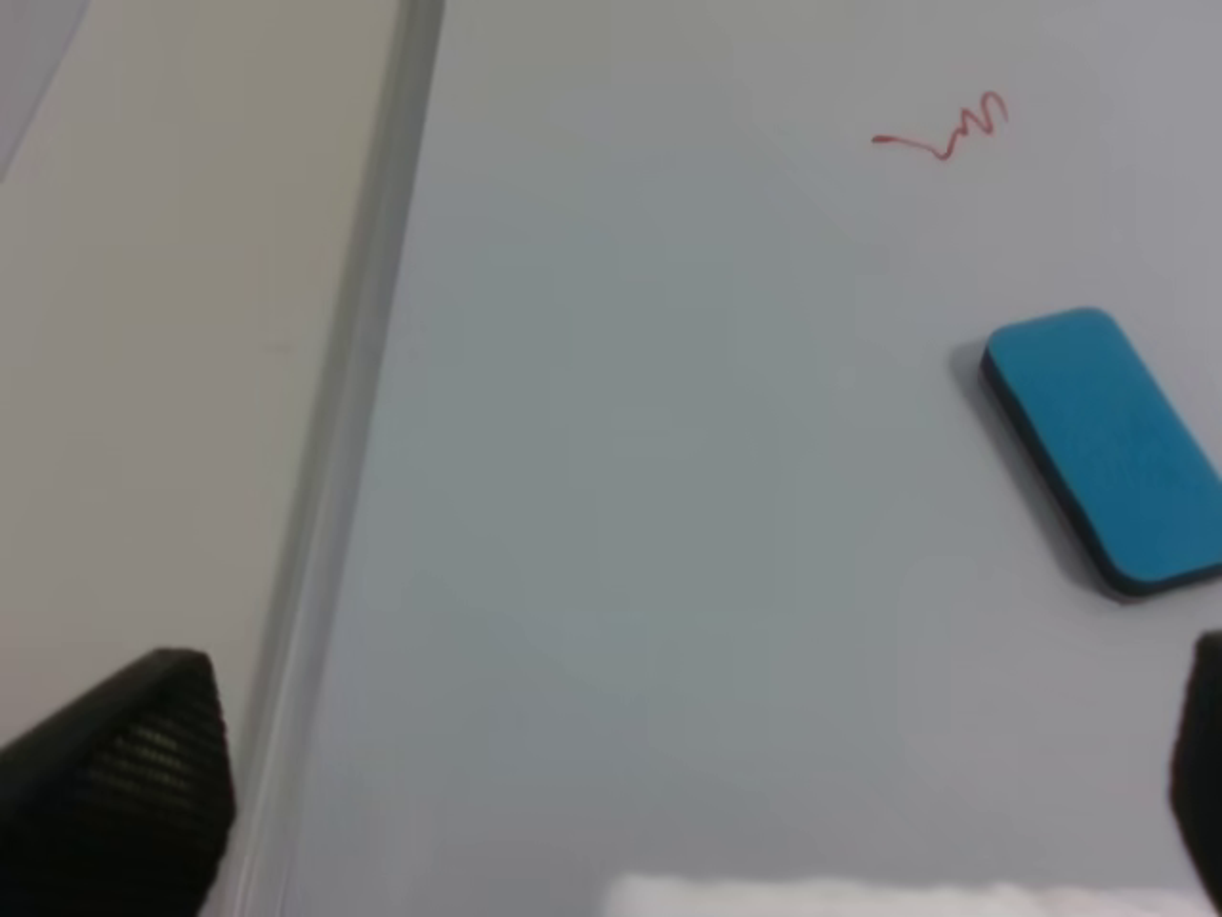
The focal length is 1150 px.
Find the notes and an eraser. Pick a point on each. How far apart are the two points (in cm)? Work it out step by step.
Notes: pixel (959, 132), depth ≈ 50.2 cm
Eraser: pixel (1108, 444), depth ≈ 39.1 cm
Gap in the image plane ≈ 13.7 cm
Depth gap = 50.2 − 39.1 = 11.1 cm
Total distance = √(gap in the image plane² + depth gap²) = √(13.7² + 11.1²) = 17.6 cm
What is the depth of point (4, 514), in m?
0.401
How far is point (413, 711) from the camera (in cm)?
35.6
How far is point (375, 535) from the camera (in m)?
0.394
